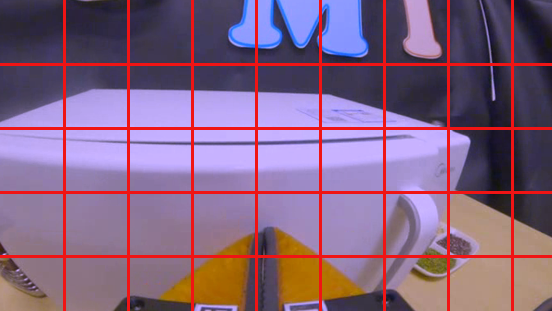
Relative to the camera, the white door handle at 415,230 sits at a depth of 156 millimetres.
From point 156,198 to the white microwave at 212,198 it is 30 millimetres.
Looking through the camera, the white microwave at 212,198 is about 135 millimetres away.
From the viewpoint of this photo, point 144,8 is 385 millimetres away.
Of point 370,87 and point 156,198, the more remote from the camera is point 370,87.
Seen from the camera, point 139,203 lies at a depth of 125 millimetres.
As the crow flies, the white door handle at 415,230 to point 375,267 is 80 millimetres.
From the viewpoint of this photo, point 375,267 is 210 millimetres away.
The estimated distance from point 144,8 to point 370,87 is 569 millimetres.
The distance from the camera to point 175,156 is 128 millimetres.
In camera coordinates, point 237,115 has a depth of 224 millimetres.
